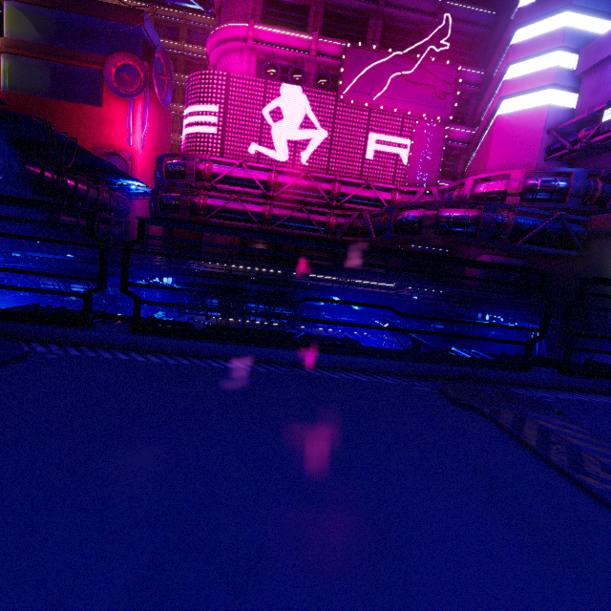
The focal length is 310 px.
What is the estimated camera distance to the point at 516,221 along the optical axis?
16734mm

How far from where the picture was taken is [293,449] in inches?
72.5

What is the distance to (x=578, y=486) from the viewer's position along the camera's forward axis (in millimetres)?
1830

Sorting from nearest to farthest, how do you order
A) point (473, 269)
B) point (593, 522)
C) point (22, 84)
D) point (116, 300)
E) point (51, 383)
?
point (593, 522)
point (51, 383)
point (116, 300)
point (473, 269)
point (22, 84)

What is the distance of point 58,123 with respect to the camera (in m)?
31.1

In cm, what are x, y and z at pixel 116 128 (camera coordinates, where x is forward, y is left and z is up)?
(3164, 1953, 1834)

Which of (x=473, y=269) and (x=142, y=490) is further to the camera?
(x=473, y=269)

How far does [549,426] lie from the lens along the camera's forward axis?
257 cm

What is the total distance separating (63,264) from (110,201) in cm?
1819

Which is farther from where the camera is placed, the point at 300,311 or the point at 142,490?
the point at 300,311

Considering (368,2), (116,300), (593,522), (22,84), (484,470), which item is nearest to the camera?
(593,522)

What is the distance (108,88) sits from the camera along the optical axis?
102ft

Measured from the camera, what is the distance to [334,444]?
1947mm

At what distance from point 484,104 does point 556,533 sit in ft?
109

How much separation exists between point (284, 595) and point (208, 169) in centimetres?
2592

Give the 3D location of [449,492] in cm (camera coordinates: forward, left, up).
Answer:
(164, -77, -100)

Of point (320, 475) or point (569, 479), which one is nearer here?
point (320, 475)

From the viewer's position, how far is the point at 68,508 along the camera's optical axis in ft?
4.09

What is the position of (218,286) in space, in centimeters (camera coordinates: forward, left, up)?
(1456, 416, 89)

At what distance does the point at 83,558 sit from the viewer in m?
1.06

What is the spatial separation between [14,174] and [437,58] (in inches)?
1312

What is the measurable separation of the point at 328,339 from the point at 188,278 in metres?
10.8

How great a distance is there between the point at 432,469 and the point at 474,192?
22914 mm
